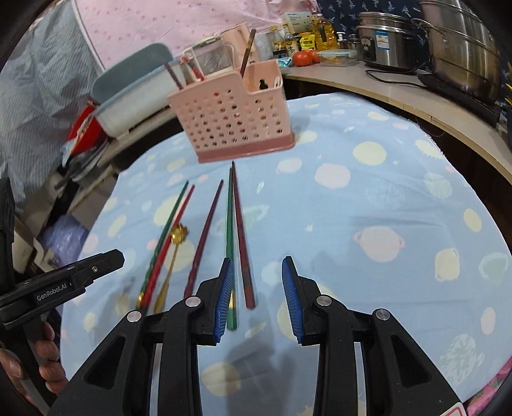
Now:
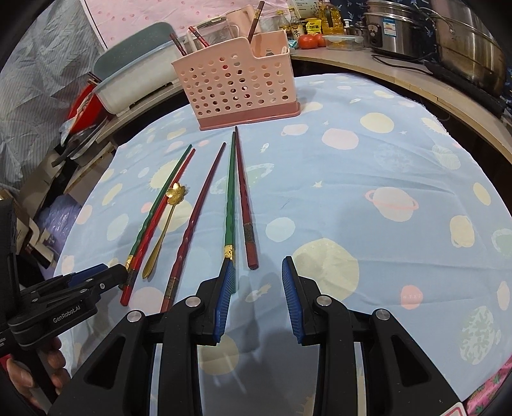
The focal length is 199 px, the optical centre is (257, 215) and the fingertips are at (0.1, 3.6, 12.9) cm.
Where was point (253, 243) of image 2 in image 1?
[250, 286]
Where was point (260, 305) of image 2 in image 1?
[259, 340]
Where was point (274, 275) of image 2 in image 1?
[269, 315]
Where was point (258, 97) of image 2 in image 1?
[253, 132]
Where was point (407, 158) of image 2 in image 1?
[398, 193]
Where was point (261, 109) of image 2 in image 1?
[257, 143]
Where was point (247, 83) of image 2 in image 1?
[242, 117]
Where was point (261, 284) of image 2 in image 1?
[258, 322]
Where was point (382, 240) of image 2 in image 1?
[366, 282]
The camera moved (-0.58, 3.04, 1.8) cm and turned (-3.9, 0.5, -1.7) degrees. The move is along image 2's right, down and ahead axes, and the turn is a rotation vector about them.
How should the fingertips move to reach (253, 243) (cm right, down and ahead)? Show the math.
In image 1: (250, 286)
Lens distortion: too large to triangulate
Depth by eye ≈ 15.8 cm
Right of the camera = (x - centre x) * depth / focal length = (253 - 257) * 15.8 / 199 = -0.3 cm
Down from the camera = (y - centre y) * depth / focal length = (243 - 215) * 15.8 / 199 = 2.2 cm
From the fingertips = (right, down, depth) - fingertips = (-0.3, 2.2, 15.8) - (0.1, 3.6, 12.9) = (-0.4, -1.4, 2.9) cm
Between the fingers? no
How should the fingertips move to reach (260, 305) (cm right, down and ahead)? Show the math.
In image 1: (259, 340)
Lens distortion: too large to triangulate
Depth by eye ≈ 12.7 cm
Right of the camera ≈ 0.2 cm
Down from the camera ≈ 6.2 cm
From the fingertips = (right, down, depth) - fingertips = (0.2, 6.2, 12.7) - (0.1, 3.6, 12.9) = (0.1, 2.6, -0.2) cm
Between the fingers? no
